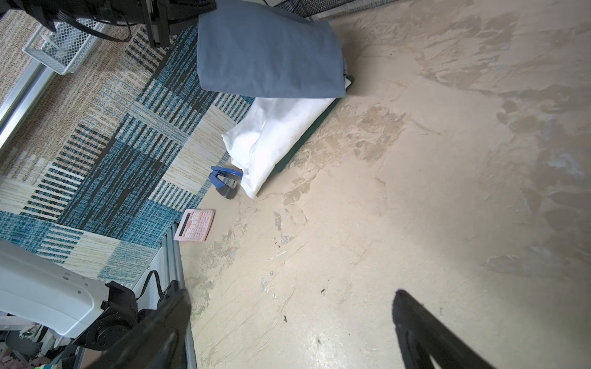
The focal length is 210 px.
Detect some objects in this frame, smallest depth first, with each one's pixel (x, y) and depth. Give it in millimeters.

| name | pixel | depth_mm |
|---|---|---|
| white cloth | [271, 127] | 372 |
| white wire basket | [63, 51] | 401 |
| dark green board | [280, 166] | 404 |
| blue stapler | [226, 181] | 501 |
| pink calculator | [194, 225] | 527 |
| blue patterned rug | [94, 188] | 535 |

